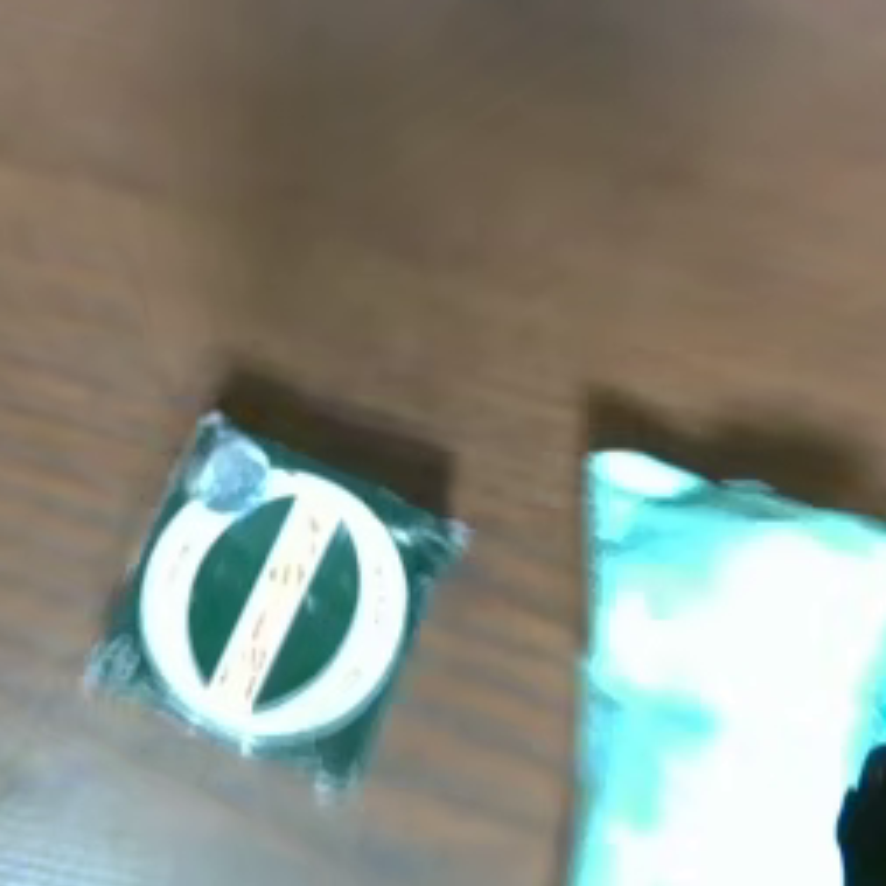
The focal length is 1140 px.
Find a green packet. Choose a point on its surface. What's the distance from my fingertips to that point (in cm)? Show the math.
Where the fingertips would meet: at (362, 814), depth ≈ 9.5 cm
Green packet: at (288, 562), depth ≈ 24.2 cm
Forward = object depth - fingertip depth = 24.2 - 9.5 = 14.7 cm
Right of the fingertips ≈ -1.7 cm
Down from the fingertips ≈ -0.2 cm
Distance = √(forward² + right² + down²) = √(14.7² + (-1.7)² + (-0.2)²) = 14.8 cm
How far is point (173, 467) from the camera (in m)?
0.26
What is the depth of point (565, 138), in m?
0.28
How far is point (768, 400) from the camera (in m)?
0.28
